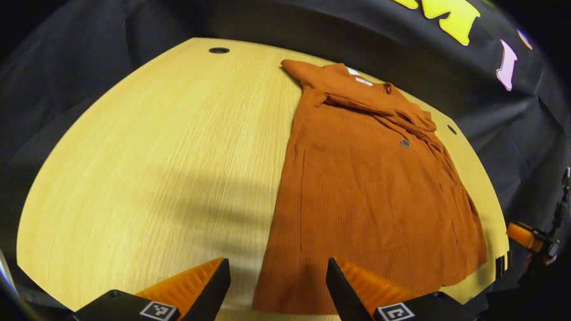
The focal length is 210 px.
Query: Is pixel [279, 100] more distant from the camera than 0.56 metres? Write 1 for yes and 0 for no.
Result: 0
Query: For the garment at pixel [368, 202] and the counter at pixel [145, 190], how much farther from the camera is the first in m? A rough figure will do.
Result: 0.06 metres
Query: The garment at pixel [368, 202] from the counter at pixel [145, 190], distance in m? A rough figure will do.
Result: 0.26 metres
Query: Say whether pixel [370, 100] sits closer to the lens than pixel [432, 228] does. Write 1 for yes and 0 for no.
Result: 0
